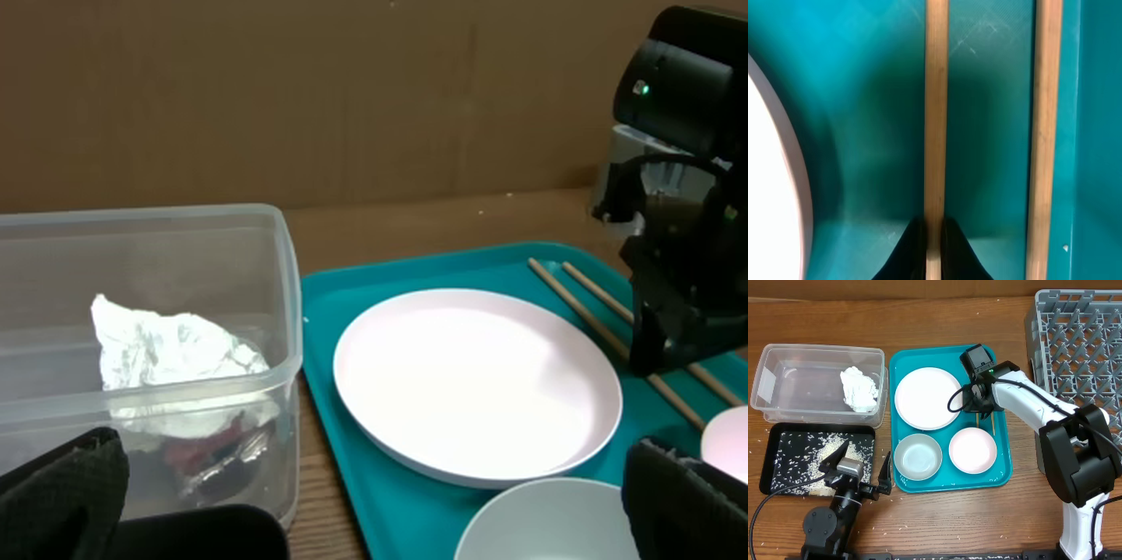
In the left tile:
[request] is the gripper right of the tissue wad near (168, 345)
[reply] Yep.
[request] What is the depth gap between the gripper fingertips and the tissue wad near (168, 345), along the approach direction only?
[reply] 170 millimeters.
